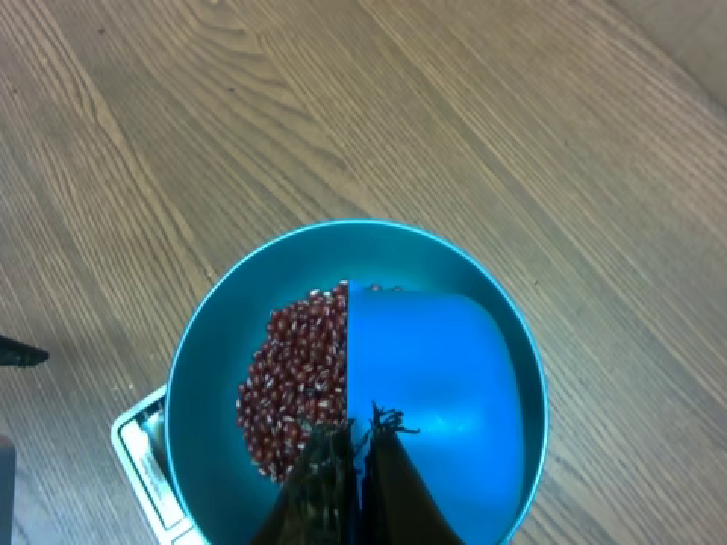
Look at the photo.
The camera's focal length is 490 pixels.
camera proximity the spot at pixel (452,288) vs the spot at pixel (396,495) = spot at pixel (396,495)
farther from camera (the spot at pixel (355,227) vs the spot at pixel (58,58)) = spot at pixel (58,58)
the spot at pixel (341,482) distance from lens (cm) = 7
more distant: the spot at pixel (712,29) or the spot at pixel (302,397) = spot at pixel (712,29)
